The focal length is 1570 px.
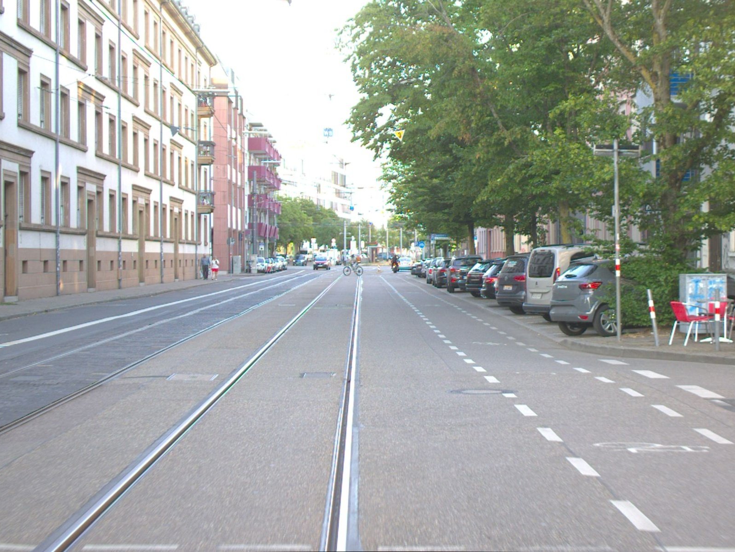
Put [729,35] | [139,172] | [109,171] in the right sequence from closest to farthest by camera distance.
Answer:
1. [729,35]
2. [109,171]
3. [139,172]

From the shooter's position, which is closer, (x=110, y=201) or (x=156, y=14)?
(x=110, y=201)

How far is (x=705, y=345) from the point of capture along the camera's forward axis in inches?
999

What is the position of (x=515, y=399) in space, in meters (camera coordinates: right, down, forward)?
(1.53, 1.26, 16.28)

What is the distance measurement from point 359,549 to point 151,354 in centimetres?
1608

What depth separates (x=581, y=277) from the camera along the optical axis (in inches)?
1191

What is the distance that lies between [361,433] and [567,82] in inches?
1196

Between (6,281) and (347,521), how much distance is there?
3784 cm

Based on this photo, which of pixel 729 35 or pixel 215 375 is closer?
pixel 215 375

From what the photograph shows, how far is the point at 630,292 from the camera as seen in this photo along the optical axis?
1060 inches

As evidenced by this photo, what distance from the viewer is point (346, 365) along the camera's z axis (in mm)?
21752

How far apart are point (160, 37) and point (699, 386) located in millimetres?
64209

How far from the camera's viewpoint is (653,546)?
27.0 ft

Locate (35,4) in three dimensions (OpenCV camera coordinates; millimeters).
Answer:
(-10659, -8641, 50634)

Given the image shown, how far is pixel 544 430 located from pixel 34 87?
39284mm

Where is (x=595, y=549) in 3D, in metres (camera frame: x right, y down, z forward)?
(1.19, 1.41, 8.19)

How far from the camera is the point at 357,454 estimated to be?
12265 millimetres

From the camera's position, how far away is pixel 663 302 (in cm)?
2556

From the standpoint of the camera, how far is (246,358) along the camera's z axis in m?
22.9

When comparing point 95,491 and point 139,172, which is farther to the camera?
point 139,172

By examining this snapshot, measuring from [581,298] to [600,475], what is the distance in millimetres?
19735

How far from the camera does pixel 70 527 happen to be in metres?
8.90

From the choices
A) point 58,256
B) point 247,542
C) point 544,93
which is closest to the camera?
point 247,542
